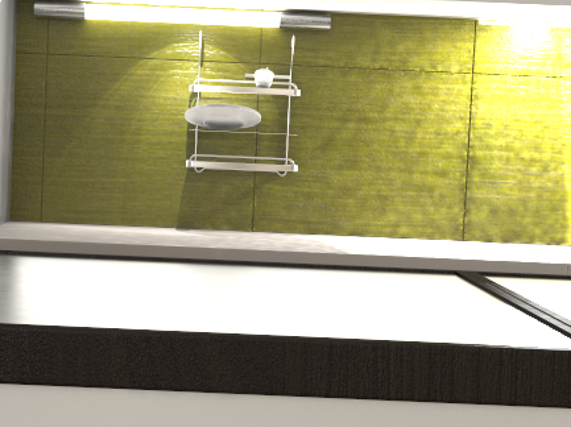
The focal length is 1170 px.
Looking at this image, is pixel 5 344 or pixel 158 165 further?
pixel 158 165

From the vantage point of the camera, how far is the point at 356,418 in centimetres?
108

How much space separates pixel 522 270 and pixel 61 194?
44.2 inches

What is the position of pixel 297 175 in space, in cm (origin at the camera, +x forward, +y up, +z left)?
(289, 9, -3)

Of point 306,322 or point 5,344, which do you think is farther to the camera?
point 306,322

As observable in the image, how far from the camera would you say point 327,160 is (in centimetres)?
289

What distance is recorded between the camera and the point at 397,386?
1.08m

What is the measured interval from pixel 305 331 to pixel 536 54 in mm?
1931

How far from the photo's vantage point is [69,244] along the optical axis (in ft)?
7.87

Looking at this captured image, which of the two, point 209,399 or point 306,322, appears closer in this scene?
point 209,399

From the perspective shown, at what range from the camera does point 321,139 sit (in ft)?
9.46

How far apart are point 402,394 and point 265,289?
0.39m

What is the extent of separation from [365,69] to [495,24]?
0.33 m

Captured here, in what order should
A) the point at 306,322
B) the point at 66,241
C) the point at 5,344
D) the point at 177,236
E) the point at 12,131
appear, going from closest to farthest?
the point at 5,344
the point at 306,322
the point at 66,241
the point at 177,236
the point at 12,131

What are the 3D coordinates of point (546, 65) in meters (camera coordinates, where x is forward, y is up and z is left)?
(2.91, 0.36, -0.64)

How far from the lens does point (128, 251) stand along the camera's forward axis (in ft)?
7.90

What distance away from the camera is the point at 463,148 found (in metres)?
2.91

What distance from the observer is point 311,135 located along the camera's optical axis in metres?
2.88

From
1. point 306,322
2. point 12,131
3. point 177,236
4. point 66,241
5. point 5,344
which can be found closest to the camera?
point 5,344

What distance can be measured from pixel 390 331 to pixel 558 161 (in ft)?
6.11

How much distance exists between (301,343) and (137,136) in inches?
72.8

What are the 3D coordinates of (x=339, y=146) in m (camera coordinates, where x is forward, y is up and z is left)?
(2.89, 0.16, -0.13)

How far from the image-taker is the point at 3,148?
2.71 meters
